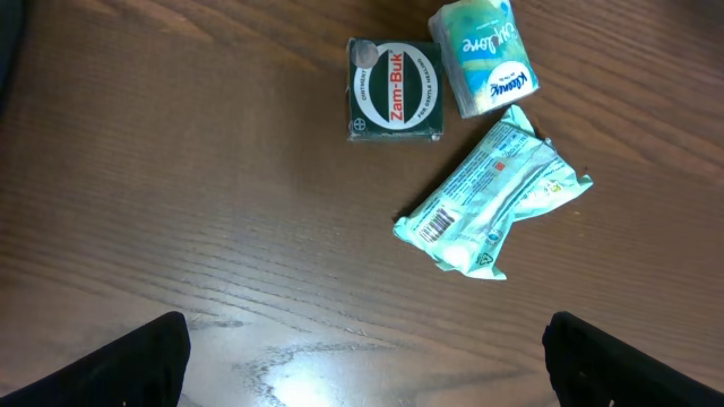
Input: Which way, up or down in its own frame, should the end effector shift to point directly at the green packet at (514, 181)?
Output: down
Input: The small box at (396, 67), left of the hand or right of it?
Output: right
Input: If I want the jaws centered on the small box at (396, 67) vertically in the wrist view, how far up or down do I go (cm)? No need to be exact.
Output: up by 5 centimeters
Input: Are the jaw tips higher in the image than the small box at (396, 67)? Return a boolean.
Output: false
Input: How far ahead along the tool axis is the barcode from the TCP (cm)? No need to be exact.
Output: 14 centimeters
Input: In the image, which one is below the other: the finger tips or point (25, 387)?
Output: point (25, 387)
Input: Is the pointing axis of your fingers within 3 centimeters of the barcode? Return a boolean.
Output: false
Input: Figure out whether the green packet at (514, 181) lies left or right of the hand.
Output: right
